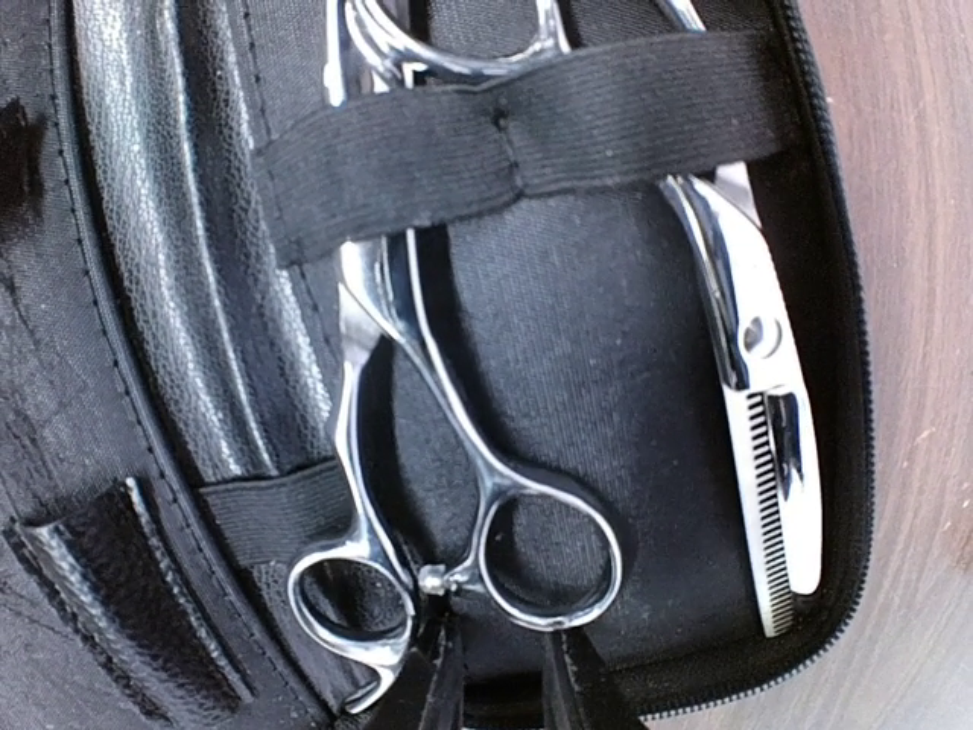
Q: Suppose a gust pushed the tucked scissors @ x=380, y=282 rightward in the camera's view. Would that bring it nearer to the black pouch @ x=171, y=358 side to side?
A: No.
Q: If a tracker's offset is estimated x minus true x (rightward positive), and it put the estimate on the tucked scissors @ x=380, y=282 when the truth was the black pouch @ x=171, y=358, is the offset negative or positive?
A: Positive.
